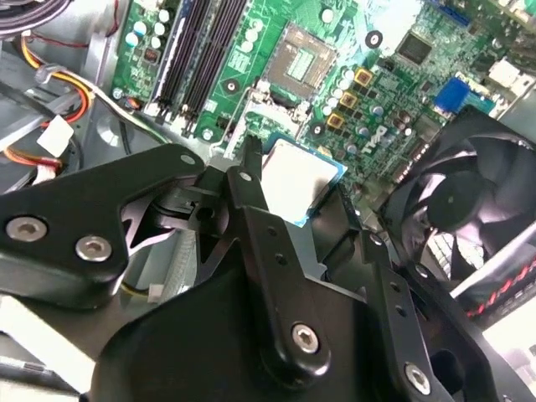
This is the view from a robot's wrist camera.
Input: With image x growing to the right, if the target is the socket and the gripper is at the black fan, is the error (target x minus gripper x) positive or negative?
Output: negative
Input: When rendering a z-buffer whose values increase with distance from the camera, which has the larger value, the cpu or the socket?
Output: the socket
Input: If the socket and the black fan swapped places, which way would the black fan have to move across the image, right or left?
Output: left
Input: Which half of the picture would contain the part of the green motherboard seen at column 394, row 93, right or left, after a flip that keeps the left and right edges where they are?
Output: right
